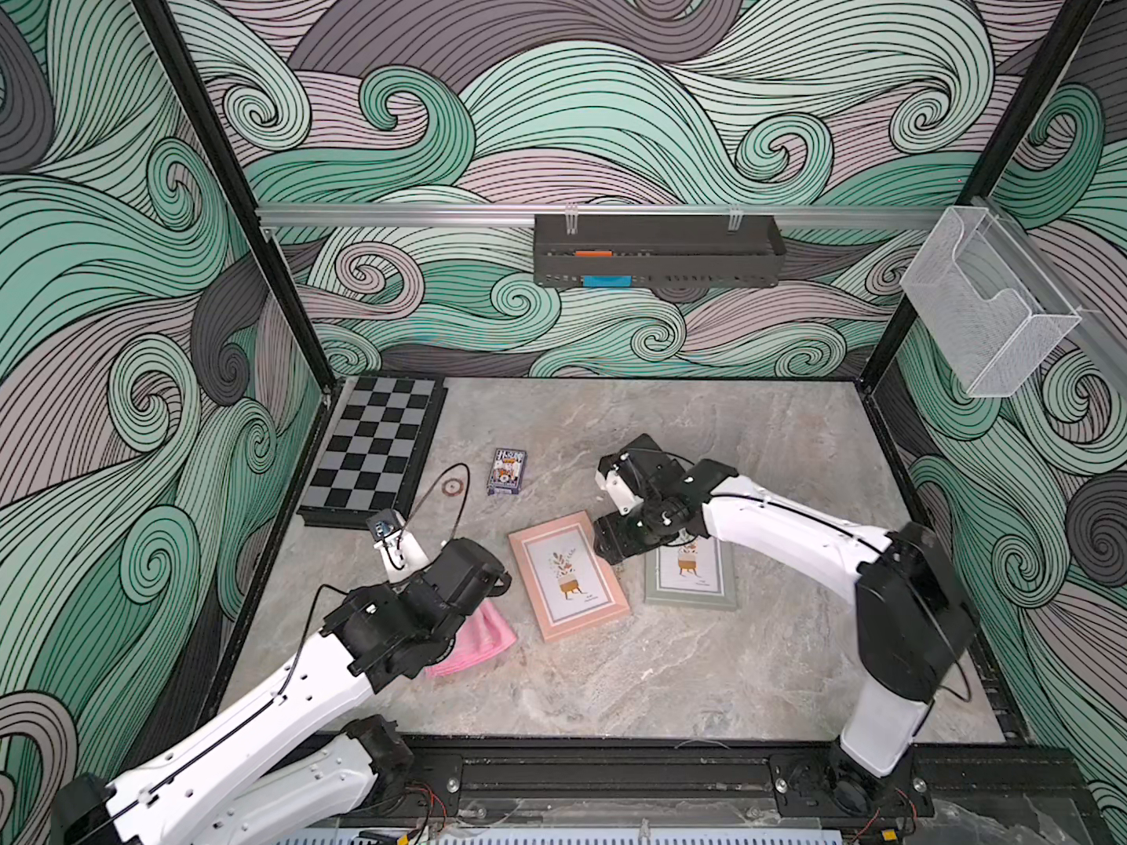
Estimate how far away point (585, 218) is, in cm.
95.2
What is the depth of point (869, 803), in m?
0.656
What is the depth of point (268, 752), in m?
0.446
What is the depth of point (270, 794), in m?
0.538
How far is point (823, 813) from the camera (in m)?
0.725
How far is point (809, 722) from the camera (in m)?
0.810
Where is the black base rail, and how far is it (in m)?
(439, 780), 0.746 m
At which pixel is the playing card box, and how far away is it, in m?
(505, 478), 1.051 m
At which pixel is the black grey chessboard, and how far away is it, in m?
(380, 425), 1.110 m
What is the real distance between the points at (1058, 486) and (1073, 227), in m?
0.357
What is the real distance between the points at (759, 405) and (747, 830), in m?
0.756
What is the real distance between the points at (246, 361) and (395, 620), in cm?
68.4
